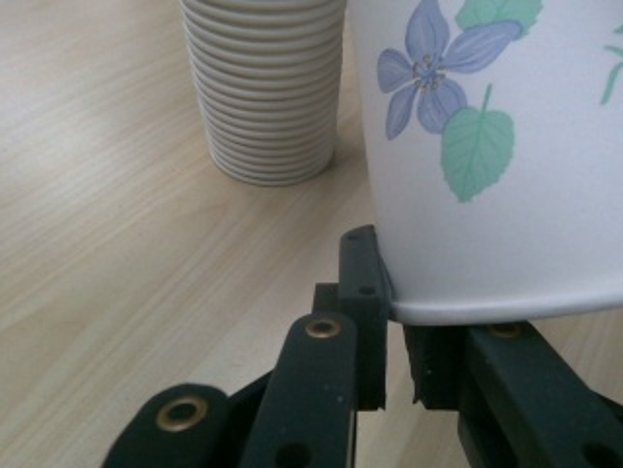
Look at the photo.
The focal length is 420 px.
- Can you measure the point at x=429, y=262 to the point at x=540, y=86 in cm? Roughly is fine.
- 3 centimetres
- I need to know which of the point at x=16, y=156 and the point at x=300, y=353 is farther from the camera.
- The point at x=16, y=156
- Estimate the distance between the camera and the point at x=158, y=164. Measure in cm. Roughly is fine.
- 24 centimetres
